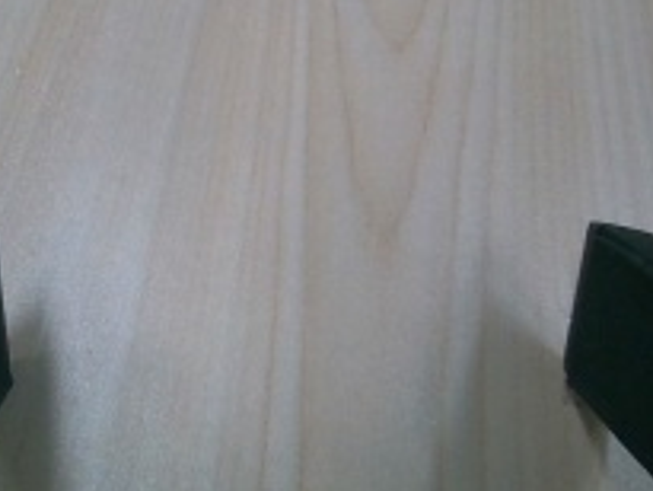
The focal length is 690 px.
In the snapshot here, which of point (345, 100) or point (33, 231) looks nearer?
point (33, 231)

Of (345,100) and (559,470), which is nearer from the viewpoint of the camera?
(559,470)

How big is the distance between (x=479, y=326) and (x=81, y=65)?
8.2 centimetres

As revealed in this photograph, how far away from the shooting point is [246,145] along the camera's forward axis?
0.118 m

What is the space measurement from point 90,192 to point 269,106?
0.035 meters

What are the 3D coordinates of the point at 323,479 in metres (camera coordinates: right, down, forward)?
(-0.001, 0.032, 0.095)

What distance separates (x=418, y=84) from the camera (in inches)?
5.07

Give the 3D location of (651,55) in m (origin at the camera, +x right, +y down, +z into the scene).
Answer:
(0.061, -0.036, 0.140)

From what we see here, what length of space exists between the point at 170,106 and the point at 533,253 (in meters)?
0.065

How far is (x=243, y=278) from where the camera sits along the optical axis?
106 mm

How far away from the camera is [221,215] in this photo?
0.111 metres

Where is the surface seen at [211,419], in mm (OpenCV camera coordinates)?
(-16, 24, 96)

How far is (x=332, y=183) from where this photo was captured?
0.383 ft

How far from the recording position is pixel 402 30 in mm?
135

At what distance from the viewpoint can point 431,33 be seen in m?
0.135

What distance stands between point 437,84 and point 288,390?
63 millimetres

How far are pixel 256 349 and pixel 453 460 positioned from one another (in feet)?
0.102

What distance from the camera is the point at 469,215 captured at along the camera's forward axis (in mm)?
118

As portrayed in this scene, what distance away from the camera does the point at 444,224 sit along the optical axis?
0.116 meters

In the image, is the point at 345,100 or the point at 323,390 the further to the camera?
the point at 345,100
